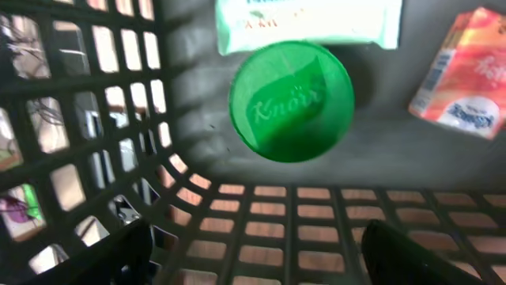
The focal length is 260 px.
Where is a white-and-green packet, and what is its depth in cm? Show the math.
Location: (307, 23)
Edges: (217, 27), (398, 27)
Apparent span = 398 - 217 = 181 px
Physical span ≈ 13.0 cm
Distance = focal length * physical span / apparent span = 260 * 13.0 / 181 = 18.7 cm
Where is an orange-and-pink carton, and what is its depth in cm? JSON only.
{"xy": [463, 75], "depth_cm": 17.0}
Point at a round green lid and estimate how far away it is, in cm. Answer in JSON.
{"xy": [292, 100], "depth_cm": 13.6}
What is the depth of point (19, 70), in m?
0.11
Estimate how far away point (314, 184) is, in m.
0.23
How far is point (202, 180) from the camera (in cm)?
22.8
